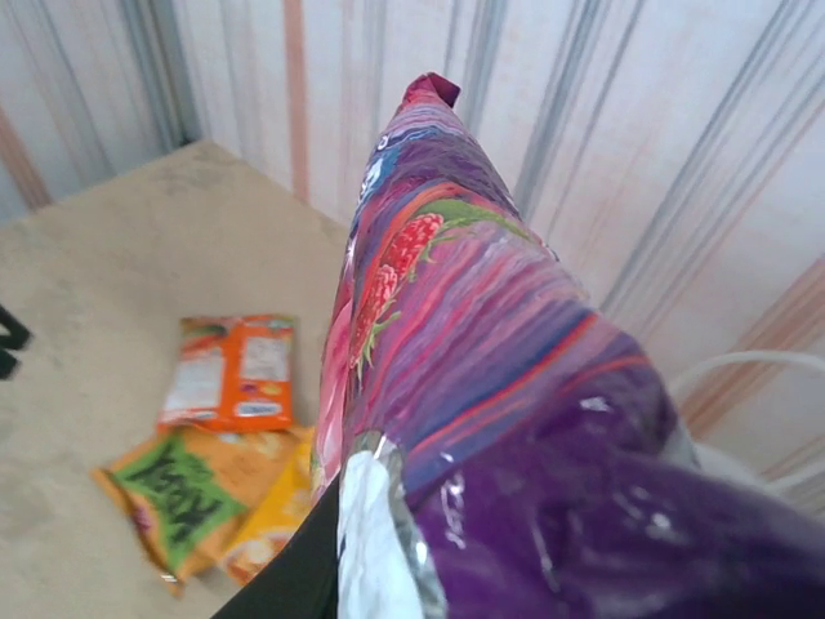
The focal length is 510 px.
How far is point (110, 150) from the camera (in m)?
0.84
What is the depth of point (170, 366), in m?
0.59
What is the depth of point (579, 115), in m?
0.45
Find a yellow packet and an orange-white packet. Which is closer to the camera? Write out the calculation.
Yellow packet: pixel (264, 534), depth ~ 43.7 cm
Orange-white packet: pixel (230, 383), depth ~ 54.3 cm
Depths: 43.7 < 54.3
Closer to the camera: yellow packet
